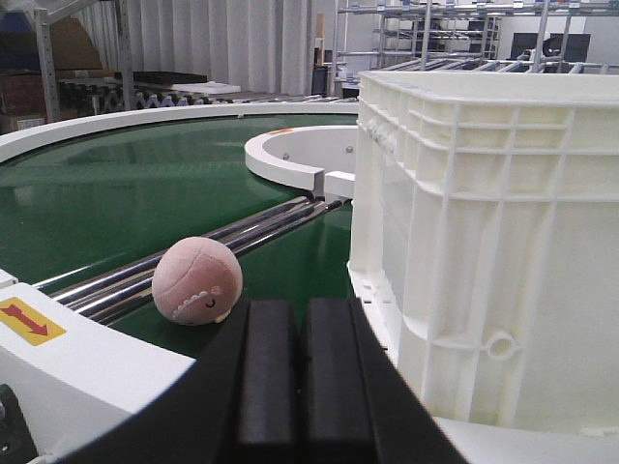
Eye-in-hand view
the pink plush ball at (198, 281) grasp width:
8 centimeters
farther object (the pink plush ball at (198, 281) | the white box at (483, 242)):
the pink plush ball
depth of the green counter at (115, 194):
81 centimeters
